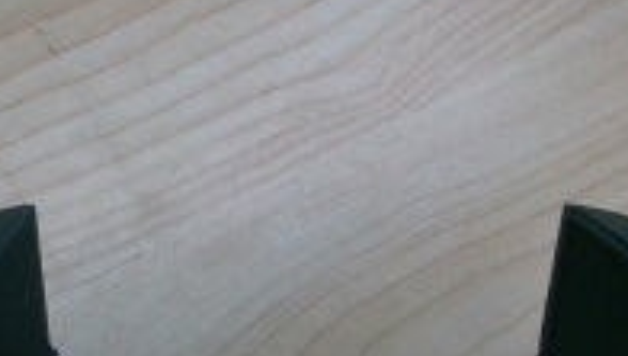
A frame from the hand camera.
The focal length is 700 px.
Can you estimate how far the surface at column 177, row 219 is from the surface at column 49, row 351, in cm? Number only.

3.5

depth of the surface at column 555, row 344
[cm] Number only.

10.8

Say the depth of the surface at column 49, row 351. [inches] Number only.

4.5

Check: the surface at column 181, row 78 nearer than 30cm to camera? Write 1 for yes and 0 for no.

1

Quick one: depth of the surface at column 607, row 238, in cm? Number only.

9.3

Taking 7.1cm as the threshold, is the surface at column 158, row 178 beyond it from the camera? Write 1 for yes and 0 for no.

1

